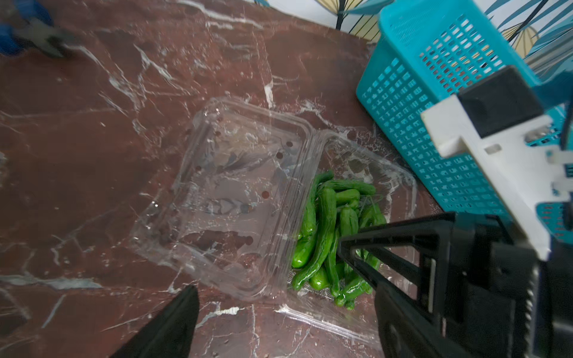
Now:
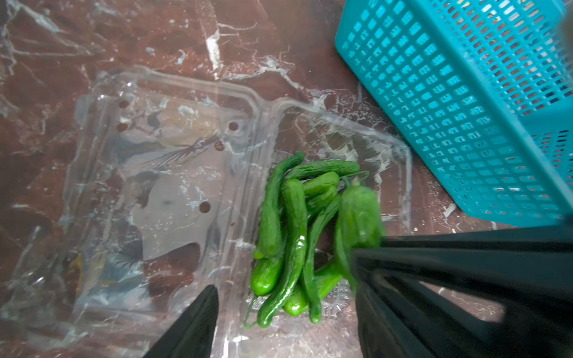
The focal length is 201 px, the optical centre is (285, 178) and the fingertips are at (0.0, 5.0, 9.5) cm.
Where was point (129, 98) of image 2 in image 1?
[213, 125]
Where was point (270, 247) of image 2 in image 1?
[308, 230]
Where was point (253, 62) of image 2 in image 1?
[296, 104]
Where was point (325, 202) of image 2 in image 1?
[351, 211]
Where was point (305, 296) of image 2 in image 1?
[327, 276]
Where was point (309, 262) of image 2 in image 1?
[333, 251]
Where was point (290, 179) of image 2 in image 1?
[325, 187]
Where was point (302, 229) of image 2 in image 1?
[331, 224]
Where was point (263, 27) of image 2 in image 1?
[304, 79]
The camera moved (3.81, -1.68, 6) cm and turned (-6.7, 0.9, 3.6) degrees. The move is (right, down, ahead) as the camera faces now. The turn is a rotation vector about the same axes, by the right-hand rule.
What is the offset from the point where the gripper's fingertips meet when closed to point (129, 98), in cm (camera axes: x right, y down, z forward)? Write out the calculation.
Match in image 1: (213, 125)
Lens distortion: small
Corrected for the turn = (213, 125) rotated by (6.7, -0.9, -3.6) degrees = (203, 104)
Parallax in x = 203 - 129 = 74 px
Pixels from centre = 203 - 285 = -82 px
Depth = (focal length * move right - pixels from centre * move ahead) / parallax = (201 * 3.81 - (-82) * 6) / 74 = (765.81 - (-492)) / 74 = 1257.81 / 74 = 17.0 cm
Right of the camera ≈ -13.3 cm
Down from the camera ≈ -6.4 cm
Offset = (right, down, depth) - fingertips = (-13.3, -6.4, 17.0) - (0.0, 5.0, 9.5) = (-13.3, -11.4, 7.5) cm
Is that point where the fingertips would close? no
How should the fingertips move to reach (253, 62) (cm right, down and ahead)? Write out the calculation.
Match in image 1: (296, 104)
Lens distortion: small
Corrected for the turn = (296, 104) rotated by (6.7, -0.9, -3.6) degrees = (288, 76)
Parallax in x = 288 - 253 = 35 px
Pixels from centre = 288 - 285 = 3 px
Depth = (focal length * move right - pixels from centre * move ahead) / parallax = (201 * 3.81 - 3 * 6) / 35 = (765.81 - 18) / 35 = 747.81 / 35 = 21.4 cm
Right of the camera ≈ -3.5 cm
Down from the camera ≈ -11.5 cm
Offset = (right, down, depth) - fingertips = (-3.5, -11.5, 21.4) - (0.0, 5.0, 9.5) = (-3.5, -16.5, 11.9) cm
Is that point where the fingertips would close? no
